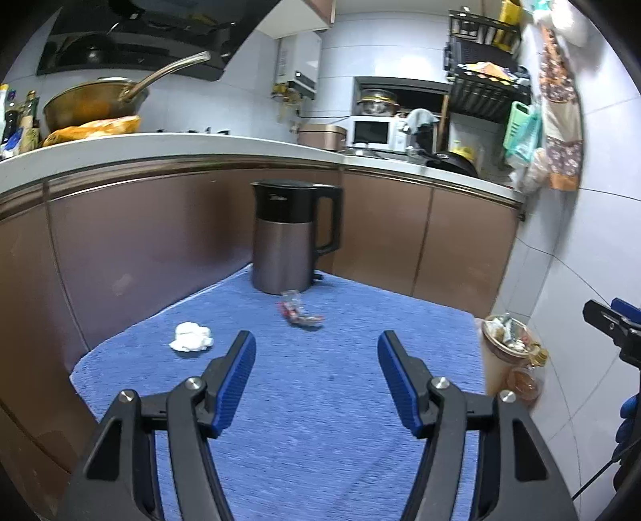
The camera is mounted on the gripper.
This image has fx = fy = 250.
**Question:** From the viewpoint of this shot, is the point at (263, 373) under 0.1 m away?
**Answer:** no

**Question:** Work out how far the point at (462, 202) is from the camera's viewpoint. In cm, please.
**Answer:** 94.8

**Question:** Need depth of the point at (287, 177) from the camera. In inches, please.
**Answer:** 29.3

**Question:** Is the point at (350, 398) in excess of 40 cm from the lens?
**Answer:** no

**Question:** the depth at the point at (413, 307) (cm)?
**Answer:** 52.9

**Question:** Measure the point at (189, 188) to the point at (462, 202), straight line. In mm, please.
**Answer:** 1063

